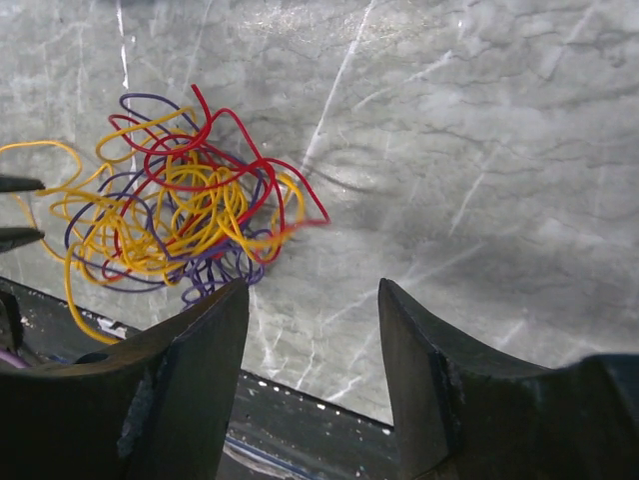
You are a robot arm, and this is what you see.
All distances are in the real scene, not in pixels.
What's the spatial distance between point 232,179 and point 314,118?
5 centimetres.

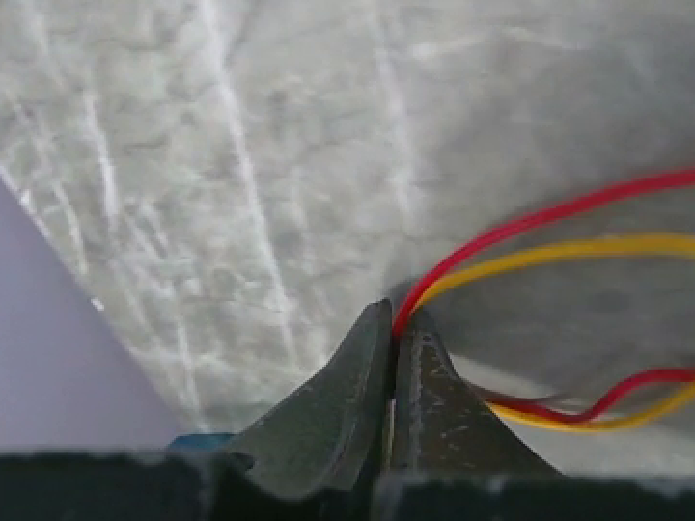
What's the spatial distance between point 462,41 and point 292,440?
6 centimetres.

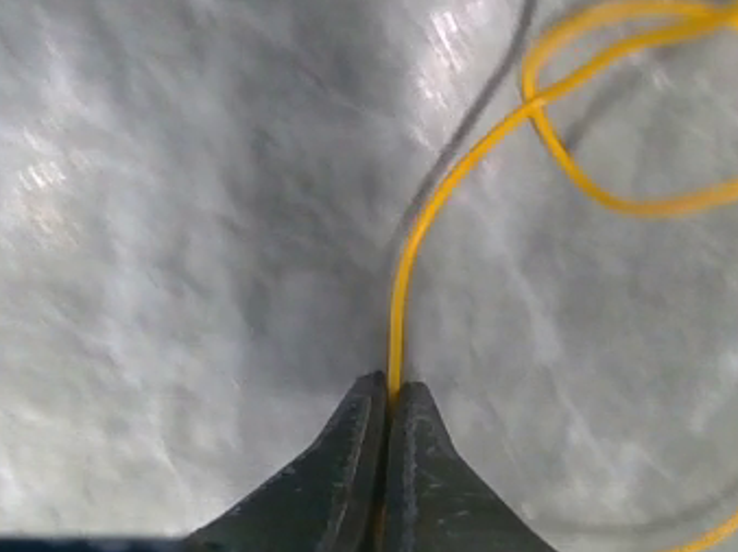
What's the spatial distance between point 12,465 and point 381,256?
8 centimetres.

